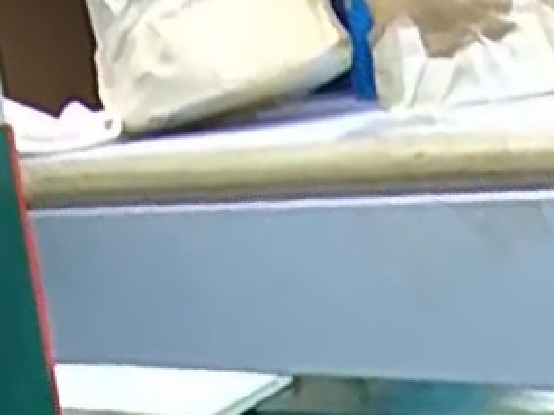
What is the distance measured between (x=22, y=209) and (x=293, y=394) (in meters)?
1.257

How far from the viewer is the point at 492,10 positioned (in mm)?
412

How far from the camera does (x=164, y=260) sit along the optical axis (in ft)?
1.280

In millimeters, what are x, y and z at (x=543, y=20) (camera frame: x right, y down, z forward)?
(83, -58, 412)

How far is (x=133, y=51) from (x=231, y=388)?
3.411 feet

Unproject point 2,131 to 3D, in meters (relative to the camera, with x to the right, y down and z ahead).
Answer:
(-0.085, -0.024, 0.410)

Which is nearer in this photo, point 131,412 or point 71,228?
point 71,228

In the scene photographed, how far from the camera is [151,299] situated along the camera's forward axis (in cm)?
40.2

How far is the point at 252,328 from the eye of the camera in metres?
0.376

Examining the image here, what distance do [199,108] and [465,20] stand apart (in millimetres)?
93

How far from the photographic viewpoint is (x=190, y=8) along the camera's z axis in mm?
433

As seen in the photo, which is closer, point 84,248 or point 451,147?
point 451,147

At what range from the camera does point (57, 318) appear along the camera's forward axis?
0.418m

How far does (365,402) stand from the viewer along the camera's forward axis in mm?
1736

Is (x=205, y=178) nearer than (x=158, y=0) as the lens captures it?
Yes

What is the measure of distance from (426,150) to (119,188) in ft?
0.334

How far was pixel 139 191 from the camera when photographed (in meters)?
0.390

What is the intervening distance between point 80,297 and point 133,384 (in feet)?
2.961

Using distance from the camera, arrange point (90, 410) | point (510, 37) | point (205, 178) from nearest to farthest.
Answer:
point (205, 178)
point (510, 37)
point (90, 410)

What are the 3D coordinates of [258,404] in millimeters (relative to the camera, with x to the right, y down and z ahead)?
(-22, 234, 1567)

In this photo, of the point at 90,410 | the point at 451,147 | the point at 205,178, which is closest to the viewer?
the point at 451,147

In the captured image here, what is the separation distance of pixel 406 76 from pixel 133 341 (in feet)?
0.407

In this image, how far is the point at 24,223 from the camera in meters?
0.412
